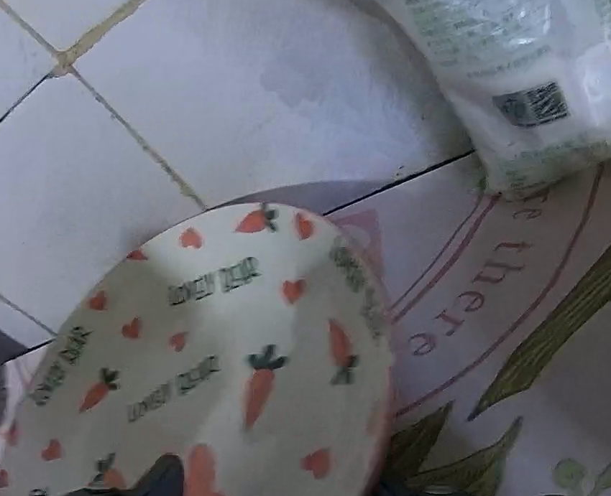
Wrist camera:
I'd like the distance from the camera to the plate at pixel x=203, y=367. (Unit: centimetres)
About 22.0 centimeters.
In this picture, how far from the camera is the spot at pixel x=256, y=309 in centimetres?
Depth: 21.6 centimeters.
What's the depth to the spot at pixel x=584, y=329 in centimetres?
Around 15.2 centimeters.
